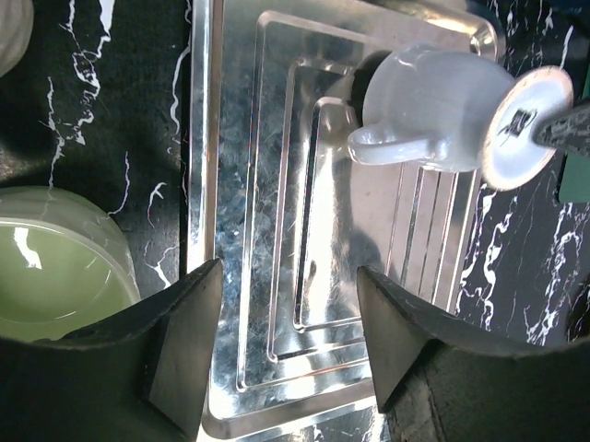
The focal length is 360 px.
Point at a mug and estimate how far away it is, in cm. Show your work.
Position in the image: (433, 101)
Edges: (450, 171), (471, 53)
Size in pixels = √((471 − 450)² + (171 − 53)²) = 120 px
True size ≈ 7.0 cm
Depth = focal length × true size / size in pixels = 360 × 7.0 / 120 = 21.0 cm
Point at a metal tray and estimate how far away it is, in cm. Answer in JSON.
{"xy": [293, 215], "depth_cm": 25.6}
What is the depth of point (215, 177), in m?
0.222
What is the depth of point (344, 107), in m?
0.254
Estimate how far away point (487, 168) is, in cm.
19.4
